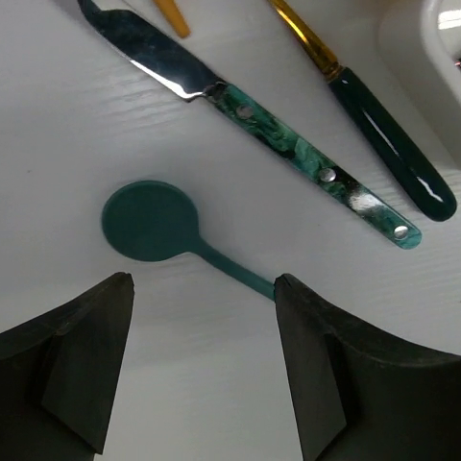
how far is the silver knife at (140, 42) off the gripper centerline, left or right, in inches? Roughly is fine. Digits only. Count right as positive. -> -1
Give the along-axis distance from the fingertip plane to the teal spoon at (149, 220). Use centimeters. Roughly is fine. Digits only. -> 3
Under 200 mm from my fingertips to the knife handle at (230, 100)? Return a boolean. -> True
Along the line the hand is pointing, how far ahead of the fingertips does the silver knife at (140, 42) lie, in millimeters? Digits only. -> 75
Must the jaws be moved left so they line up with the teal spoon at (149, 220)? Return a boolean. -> True
